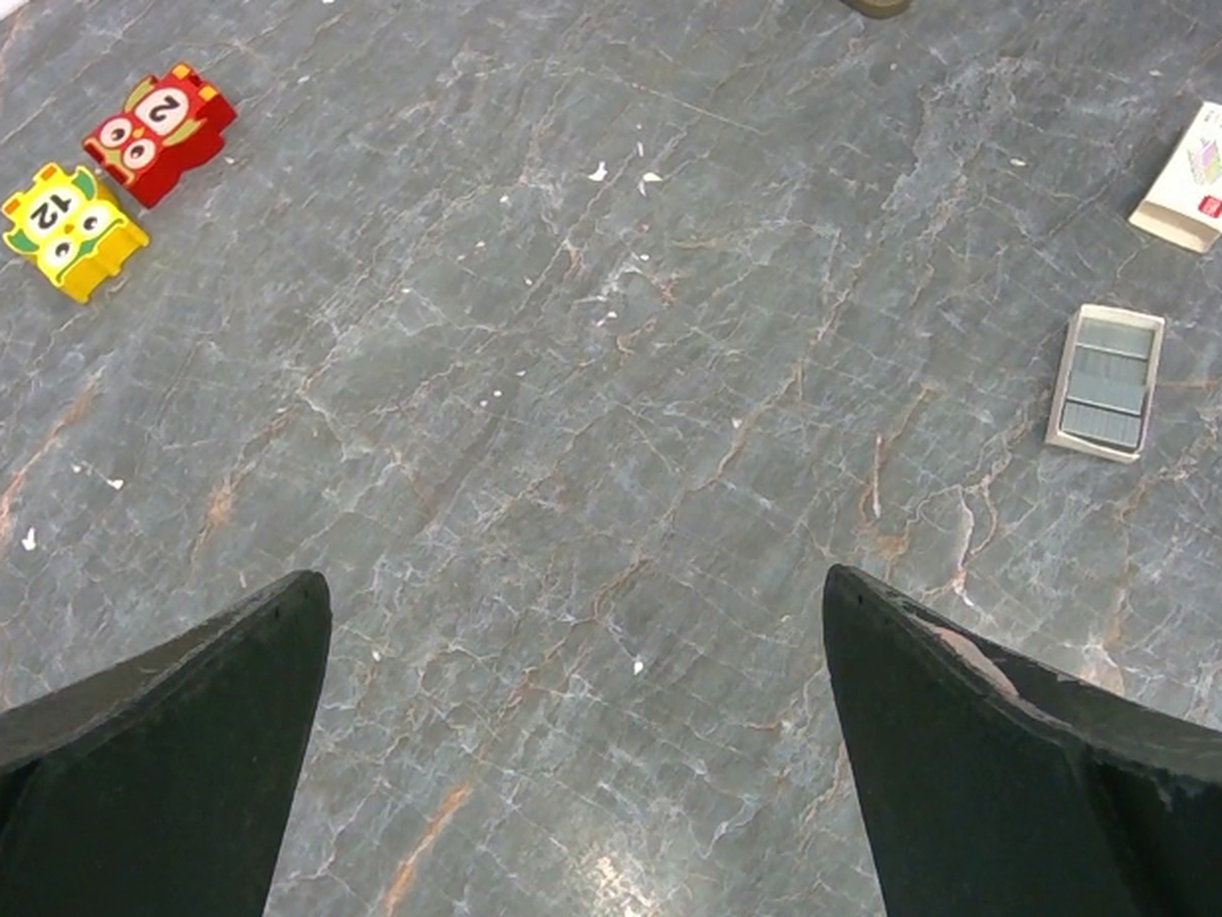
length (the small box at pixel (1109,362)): 58 millimeters
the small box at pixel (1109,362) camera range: 322 millimeters
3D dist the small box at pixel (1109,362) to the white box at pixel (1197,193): 78 millimeters
